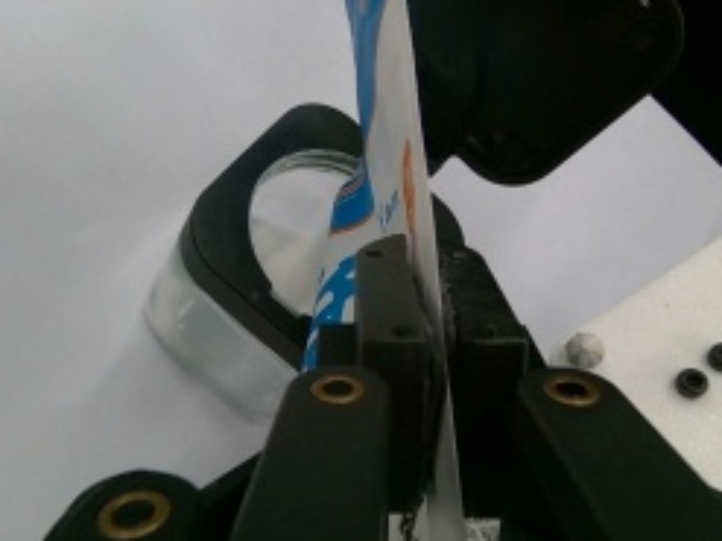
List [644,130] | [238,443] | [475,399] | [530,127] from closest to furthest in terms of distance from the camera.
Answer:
[475,399] < [530,127] < [238,443] < [644,130]

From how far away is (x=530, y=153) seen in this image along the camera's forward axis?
0.200 meters

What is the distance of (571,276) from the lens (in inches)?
13.58

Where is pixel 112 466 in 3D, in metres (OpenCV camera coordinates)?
(-0.084, 0.066, 0.211)

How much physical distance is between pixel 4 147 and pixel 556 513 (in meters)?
0.239

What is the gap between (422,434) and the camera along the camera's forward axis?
8.5 centimetres

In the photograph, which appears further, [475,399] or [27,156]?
[27,156]

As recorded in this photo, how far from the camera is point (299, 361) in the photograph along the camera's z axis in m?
0.174

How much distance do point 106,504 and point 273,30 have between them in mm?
290

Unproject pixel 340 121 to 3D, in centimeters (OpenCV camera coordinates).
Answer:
(-0.7, -4.8, 20.4)

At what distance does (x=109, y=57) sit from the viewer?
0.268 meters

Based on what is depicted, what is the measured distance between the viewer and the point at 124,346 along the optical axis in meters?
0.227

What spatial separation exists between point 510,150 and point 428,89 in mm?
32

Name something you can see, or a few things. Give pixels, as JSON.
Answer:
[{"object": "blue-and-white pouch", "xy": [384, 118]}]

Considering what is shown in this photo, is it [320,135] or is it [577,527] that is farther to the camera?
[320,135]

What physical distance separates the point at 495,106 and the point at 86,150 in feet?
0.517

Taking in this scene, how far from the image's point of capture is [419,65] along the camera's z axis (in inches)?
7.78

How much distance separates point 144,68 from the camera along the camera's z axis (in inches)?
10.73
